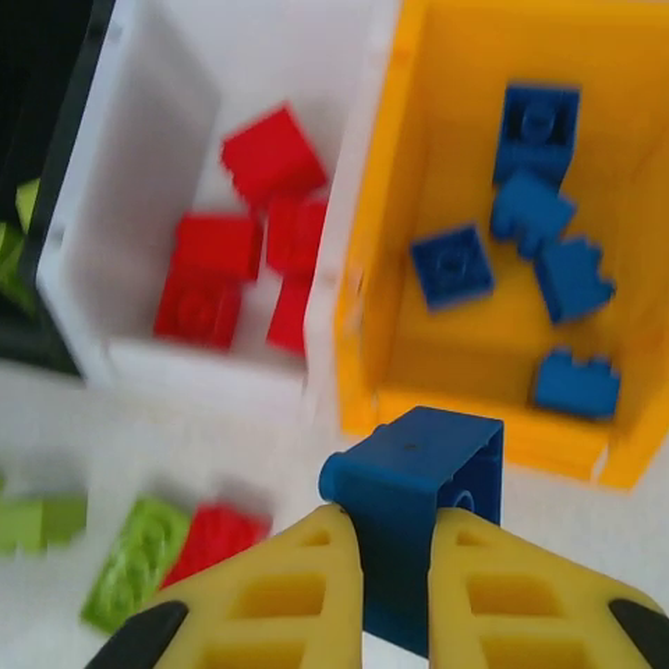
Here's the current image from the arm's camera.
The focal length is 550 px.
- The long green brick at (147,549): how long? Roughly is fine. Answer in a sentence.
- At full length, the long green brick at (147,549) measures close to 66 millimeters.
- Give an estimate of the distance between the blue brick at (530,215) and the blue lego at (540,119). Roughly is fine. Answer in a sentence.
- The blue lego at (540,119) lies at a distance from the blue brick at (530,215) of about 42 millimeters.
- How far is the blue lego at (540,119) from where the picture was taken? Roughly is fine. Answer in a sentence.
- Relative to the camera, the blue lego at (540,119) sits at a depth of 233 millimeters.
- I need to know which of the orange-yellow container and the long green brick at (147,549) is farther from the camera. Answer in a sentence.
- From the camera's viewpoint, the farther of the orange-yellow container and the long green brick at (147,549) is the long green brick.
- To pick up the blue brick at (530,215), how wide is it across? Roughly is fine. Tell me briefly.
- The blue brick at (530,215) is roughly 31 millimeters across.
- To grasp the long green brick at (147,549), what opening width is needed? Roughly is fine. Answer in a sentence.
- The real width of the long green brick at (147,549) is roughly 29 millimeters.
